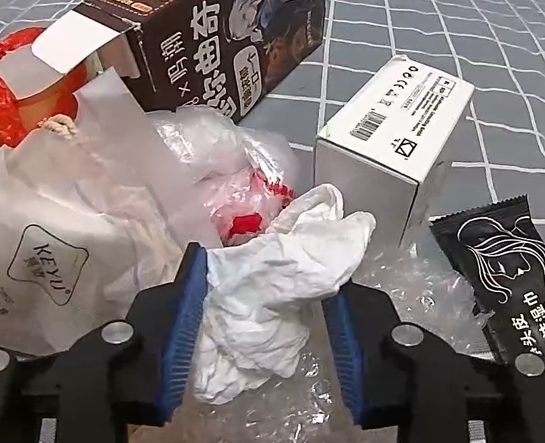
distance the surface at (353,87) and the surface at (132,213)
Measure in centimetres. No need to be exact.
I'd say 17 cm.
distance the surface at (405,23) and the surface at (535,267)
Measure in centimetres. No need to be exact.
I'd say 23 cm.
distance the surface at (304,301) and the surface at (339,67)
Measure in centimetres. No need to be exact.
I'd say 20 cm.
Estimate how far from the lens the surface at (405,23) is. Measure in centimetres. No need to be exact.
Close to 31 cm.
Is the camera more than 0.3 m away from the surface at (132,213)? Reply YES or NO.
NO
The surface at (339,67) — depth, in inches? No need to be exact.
10 in, roughly.
